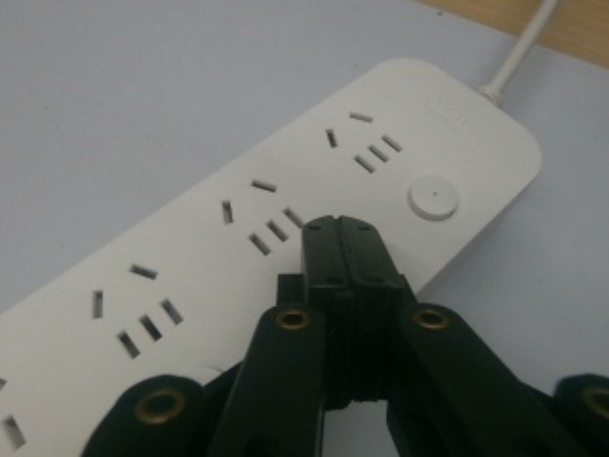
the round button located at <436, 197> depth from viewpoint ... 12.4 cm.
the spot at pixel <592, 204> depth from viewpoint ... 16.6 cm.
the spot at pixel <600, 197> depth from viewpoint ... 16.8 cm.
